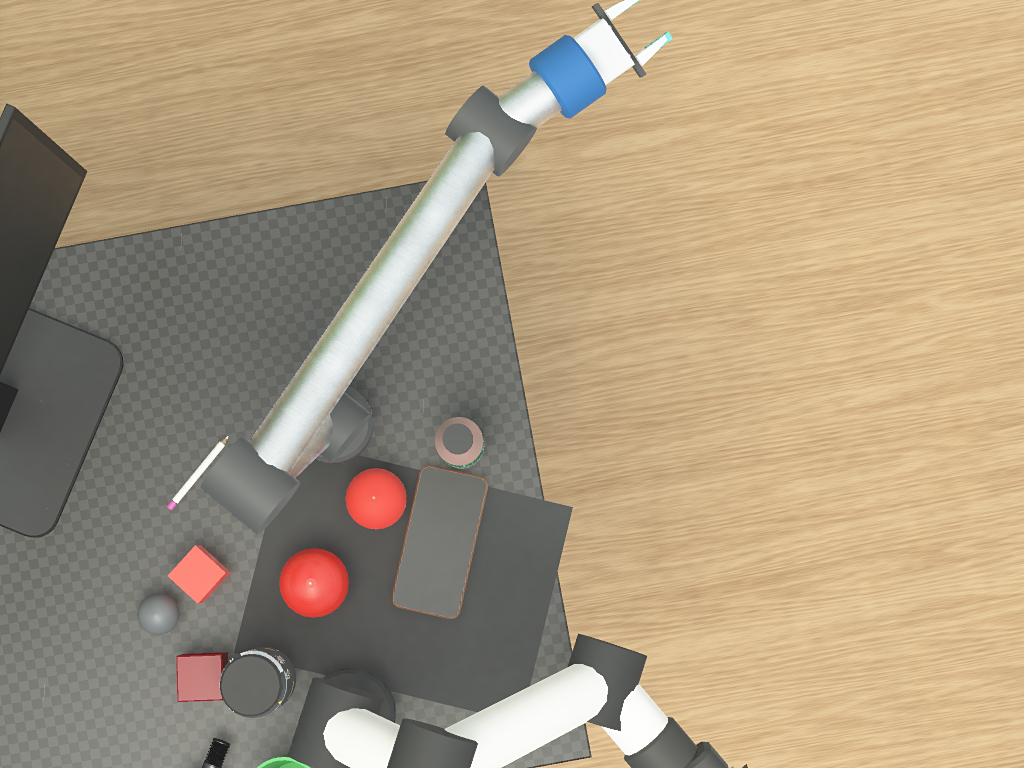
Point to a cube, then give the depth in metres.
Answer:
(199, 574), 2.240 metres

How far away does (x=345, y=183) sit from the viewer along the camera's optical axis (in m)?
3.090

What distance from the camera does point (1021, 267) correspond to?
307.7 cm

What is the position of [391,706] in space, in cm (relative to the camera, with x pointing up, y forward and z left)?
(-32.8, 223.6, 12.2)

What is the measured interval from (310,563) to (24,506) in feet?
1.022

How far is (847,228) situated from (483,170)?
103.5 cm

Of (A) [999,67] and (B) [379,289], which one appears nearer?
(B) [379,289]

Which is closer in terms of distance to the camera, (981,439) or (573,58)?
(573,58)

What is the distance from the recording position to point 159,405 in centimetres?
229.5

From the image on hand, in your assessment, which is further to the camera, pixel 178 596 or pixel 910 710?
pixel 910 710

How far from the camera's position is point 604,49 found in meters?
2.191

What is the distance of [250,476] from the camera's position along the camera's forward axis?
201.5 centimetres

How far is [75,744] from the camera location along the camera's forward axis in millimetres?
2268

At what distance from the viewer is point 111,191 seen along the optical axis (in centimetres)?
309.0

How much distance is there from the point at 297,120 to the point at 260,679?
3.790 ft

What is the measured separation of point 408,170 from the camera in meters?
3.091

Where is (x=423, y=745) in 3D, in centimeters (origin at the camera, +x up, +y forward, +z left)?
(-31.5, 191.5, 7.7)

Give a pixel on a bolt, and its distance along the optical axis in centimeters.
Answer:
(216, 754), 223.6 centimeters

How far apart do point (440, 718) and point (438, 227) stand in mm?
513
